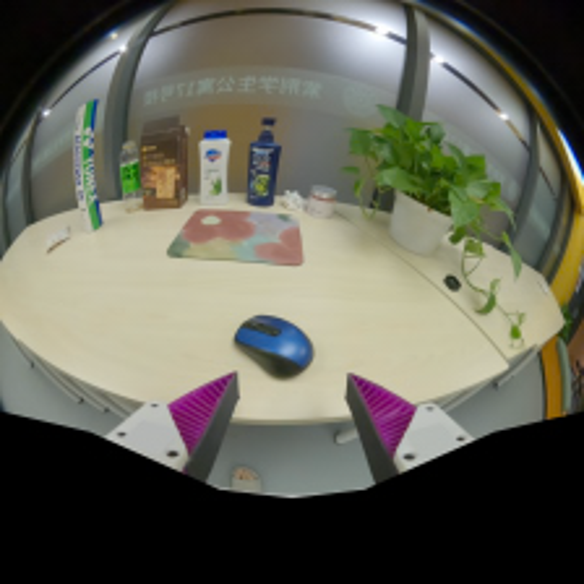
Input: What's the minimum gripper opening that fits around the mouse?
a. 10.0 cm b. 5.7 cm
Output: b. 5.7 cm
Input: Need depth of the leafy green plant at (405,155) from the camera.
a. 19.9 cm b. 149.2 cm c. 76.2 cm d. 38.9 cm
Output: d. 38.9 cm
